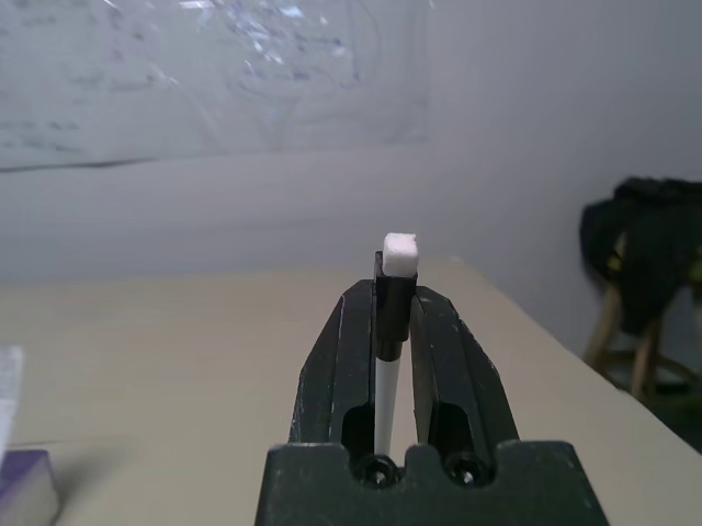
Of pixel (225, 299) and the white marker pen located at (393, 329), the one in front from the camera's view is the white marker pen located at (393, 329).
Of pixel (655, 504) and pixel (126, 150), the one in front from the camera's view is pixel (655, 504).
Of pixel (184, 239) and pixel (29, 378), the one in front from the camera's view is pixel (29, 378).
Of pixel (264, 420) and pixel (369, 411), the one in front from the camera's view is pixel (369, 411).
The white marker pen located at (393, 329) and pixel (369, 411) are 0.047 m apart.
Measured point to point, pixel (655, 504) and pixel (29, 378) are 0.738 m apart.
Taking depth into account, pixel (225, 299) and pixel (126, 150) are 0.703 m apart.
